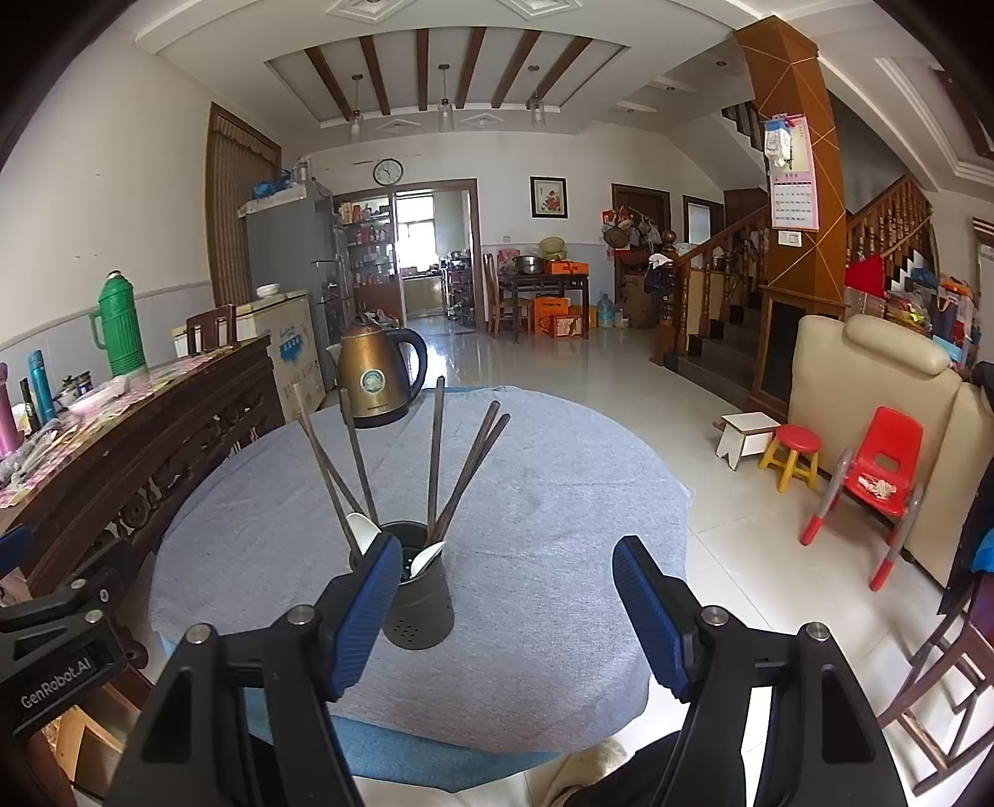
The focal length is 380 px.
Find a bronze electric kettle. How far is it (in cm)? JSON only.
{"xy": [371, 368], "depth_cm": 75.1}
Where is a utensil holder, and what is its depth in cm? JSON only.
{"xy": [419, 620], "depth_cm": 29.5}
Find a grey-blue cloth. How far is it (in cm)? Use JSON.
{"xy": [540, 665], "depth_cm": 29.6}
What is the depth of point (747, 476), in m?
1.55
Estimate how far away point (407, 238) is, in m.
4.39
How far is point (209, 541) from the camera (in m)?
0.44
